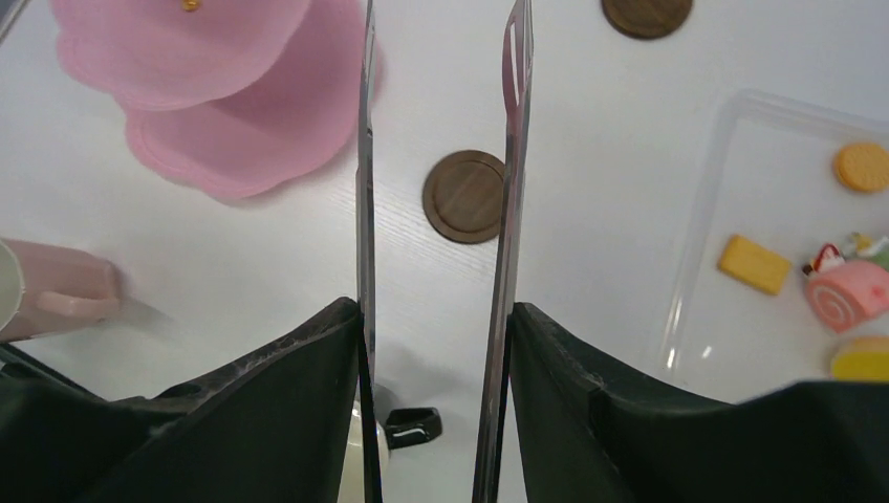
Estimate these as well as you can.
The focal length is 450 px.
Seen from the camera, to align the gripper with the yellow biscuit, should I move the yellow biscuit right or left?
Options: right | left

left

For the pink roll to be kept by the crop, which half of the frame should be trimmed off, right or left?
Options: left | right

left

To move the pink roll farther from the frame's centre, would a left or right pan of the camera help?
Options: left | right

left

